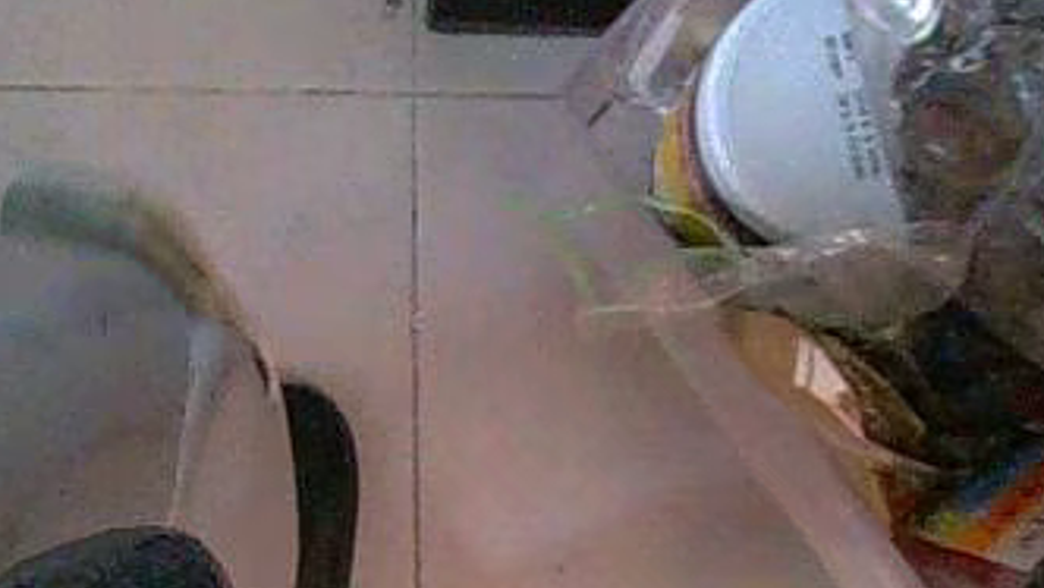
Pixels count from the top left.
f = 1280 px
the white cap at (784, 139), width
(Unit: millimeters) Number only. 44
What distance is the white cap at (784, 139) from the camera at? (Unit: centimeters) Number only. 33.5
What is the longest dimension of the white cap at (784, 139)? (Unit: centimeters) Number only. 6.5
